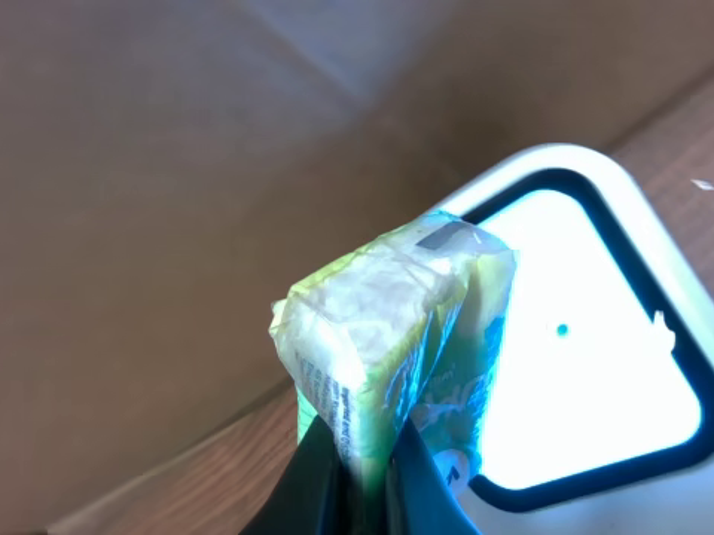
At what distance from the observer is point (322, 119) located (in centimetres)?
17.0

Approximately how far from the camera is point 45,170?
0.156 meters

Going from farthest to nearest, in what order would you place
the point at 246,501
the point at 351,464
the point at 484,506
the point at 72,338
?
the point at 246,501 > the point at 72,338 > the point at 484,506 > the point at 351,464

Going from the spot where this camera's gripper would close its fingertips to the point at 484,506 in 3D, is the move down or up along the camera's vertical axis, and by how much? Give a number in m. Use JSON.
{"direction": "down", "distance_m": 0.037}

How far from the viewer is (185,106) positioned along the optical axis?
5.98 inches

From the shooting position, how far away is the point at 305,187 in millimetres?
195

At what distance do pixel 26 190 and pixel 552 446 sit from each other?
18.3 cm

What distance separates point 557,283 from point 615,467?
0.164 ft

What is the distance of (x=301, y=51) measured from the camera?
0.148m

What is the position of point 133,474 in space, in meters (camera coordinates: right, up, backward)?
(-0.191, -0.178, -0.411)

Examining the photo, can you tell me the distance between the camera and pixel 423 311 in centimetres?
8.2

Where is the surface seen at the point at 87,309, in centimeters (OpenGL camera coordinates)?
(-12.3, -1.9, -21.9)

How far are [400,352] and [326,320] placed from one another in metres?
0.014

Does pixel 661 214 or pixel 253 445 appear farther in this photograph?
pixel 253 445

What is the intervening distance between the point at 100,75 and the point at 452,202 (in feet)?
0.362

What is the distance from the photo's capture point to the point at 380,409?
74 millimetres

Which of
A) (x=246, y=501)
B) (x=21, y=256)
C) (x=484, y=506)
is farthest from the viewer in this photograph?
(x=246, y=501)

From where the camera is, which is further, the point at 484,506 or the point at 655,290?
the point at 484,506

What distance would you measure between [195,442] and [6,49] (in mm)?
310

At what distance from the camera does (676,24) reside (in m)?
0.180

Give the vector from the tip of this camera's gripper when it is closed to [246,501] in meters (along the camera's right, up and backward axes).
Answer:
(-0.071, -0.119, -0.218)

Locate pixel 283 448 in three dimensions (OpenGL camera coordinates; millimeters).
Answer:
(-46, -114, -304)

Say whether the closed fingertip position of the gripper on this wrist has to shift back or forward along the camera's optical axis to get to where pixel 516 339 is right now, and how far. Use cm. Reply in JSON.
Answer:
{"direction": "forward", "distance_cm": 4.6}

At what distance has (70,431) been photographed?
31.6 cm

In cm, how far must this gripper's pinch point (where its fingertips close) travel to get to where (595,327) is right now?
7.5

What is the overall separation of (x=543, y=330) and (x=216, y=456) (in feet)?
0.939

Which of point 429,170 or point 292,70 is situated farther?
point 429,170
